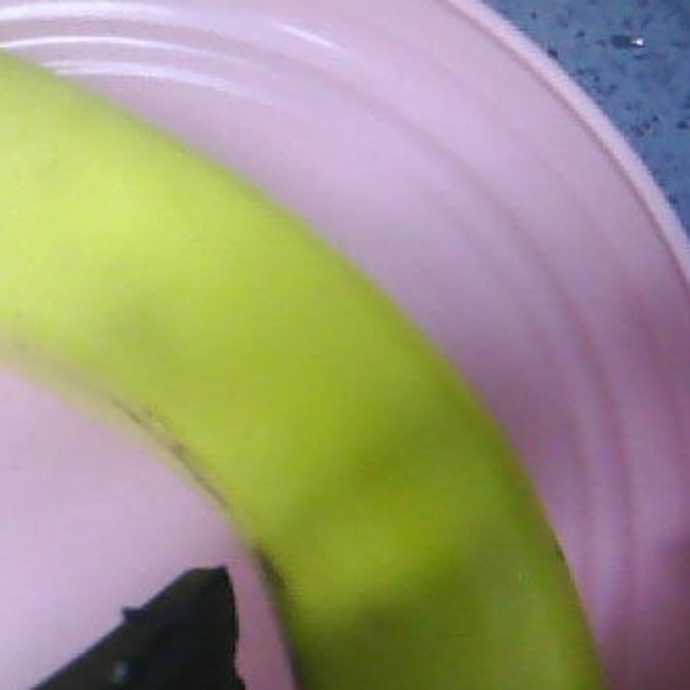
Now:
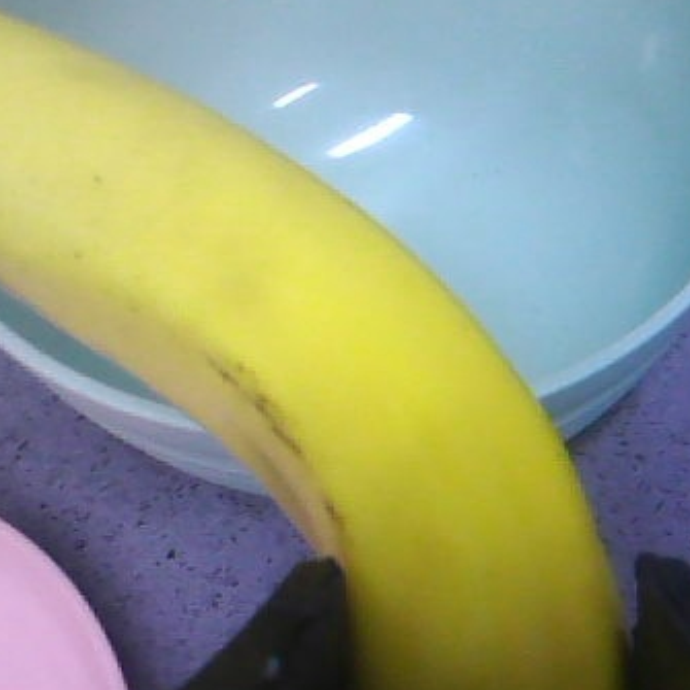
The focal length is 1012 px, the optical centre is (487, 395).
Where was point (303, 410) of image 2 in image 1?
moved
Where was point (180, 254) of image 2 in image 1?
moved
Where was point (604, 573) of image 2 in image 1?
moved
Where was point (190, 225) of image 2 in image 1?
moved
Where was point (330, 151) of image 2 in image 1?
out of view
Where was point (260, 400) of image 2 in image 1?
moved
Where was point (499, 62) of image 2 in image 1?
out of view
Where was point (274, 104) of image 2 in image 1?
out of view
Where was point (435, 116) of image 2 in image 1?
out of view
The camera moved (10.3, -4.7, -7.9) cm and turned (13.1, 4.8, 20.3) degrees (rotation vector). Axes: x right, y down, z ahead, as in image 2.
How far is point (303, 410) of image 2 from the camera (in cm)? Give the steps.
Same point in image 1: it moved, so can't triangulate
Estimated depth ~ 10.7 cm
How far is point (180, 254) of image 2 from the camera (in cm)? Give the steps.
Same point in image 1: it moved, so can't triangulate
Estimated depth ~ 11.3 cm
